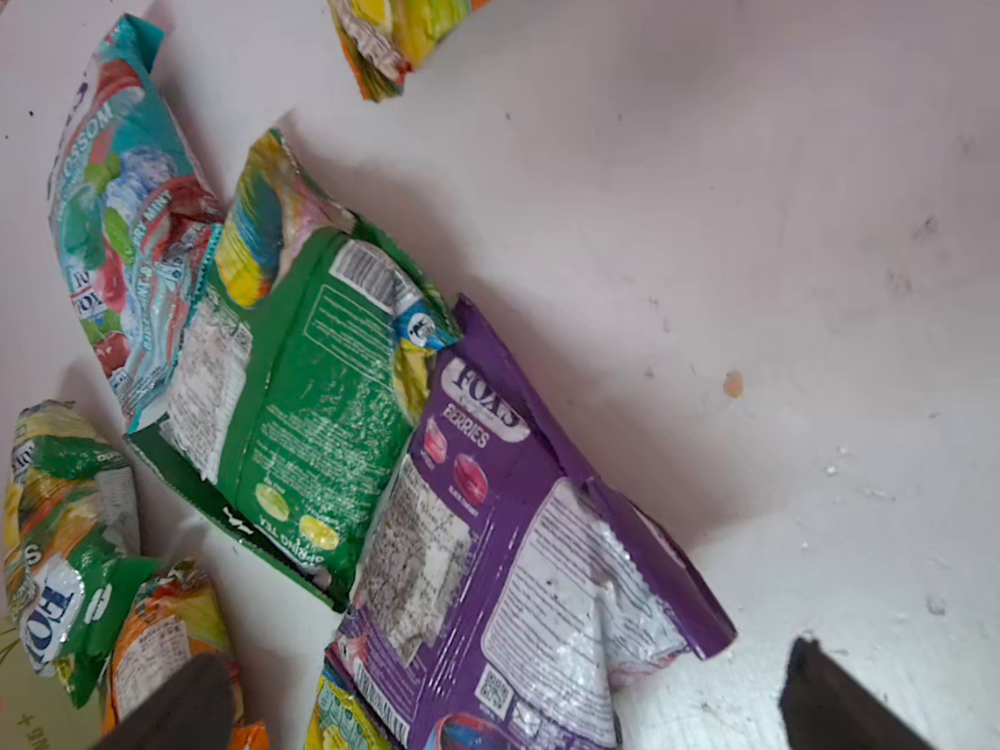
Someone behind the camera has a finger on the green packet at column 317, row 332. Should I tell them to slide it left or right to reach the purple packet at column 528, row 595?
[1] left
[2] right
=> [2]
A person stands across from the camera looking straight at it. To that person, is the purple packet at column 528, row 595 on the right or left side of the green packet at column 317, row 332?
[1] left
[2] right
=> [1]
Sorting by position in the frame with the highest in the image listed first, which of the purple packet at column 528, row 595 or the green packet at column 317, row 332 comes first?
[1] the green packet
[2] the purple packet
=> [1]
